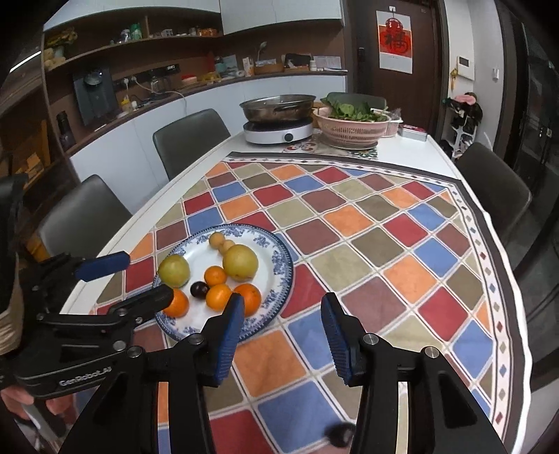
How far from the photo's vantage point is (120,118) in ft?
2.241

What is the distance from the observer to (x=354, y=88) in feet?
5.036

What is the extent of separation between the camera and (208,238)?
13.39 inches

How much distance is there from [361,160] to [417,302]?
42.9 centimetres

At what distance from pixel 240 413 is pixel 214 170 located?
580 mm

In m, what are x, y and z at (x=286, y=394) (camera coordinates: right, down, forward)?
(0.004, 0.163, 0.185)

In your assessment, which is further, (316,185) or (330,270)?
(316,185)

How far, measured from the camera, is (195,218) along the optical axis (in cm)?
42.0

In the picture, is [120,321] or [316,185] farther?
[316,185]

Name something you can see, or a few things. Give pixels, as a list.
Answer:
- dark blurred blob (339, 434)

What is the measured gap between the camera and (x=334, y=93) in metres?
1.018

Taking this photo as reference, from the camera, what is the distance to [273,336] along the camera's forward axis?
0.236 m

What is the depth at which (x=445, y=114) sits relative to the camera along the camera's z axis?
51.01 inches

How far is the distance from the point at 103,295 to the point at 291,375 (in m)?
0.359

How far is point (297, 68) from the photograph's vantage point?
1395 millimetres

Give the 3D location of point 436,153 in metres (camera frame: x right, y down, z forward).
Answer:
(0.566, -0.322, 0.596)

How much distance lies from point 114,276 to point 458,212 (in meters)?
0.726
